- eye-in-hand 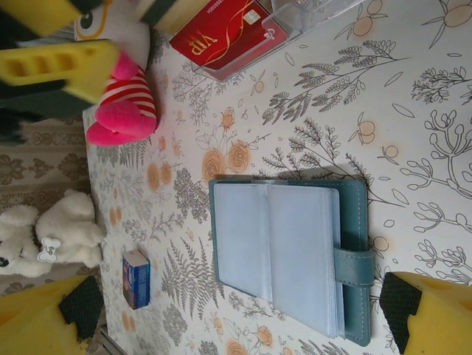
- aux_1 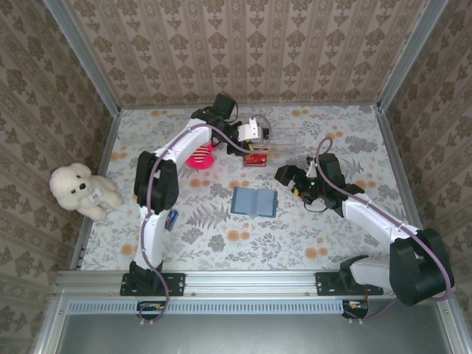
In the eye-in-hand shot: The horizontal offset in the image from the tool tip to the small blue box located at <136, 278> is 15 centimetres to the left.
